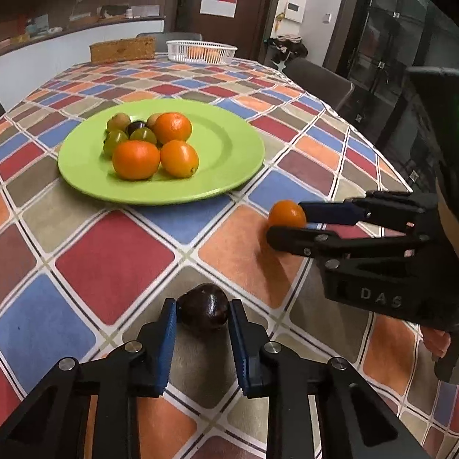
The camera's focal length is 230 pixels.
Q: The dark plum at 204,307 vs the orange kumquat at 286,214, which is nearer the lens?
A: dark plum
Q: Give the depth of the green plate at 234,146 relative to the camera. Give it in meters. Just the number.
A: 0.223
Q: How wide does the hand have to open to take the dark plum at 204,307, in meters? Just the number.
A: 0.028
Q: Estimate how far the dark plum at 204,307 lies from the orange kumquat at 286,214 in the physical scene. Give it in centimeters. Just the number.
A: 9.1
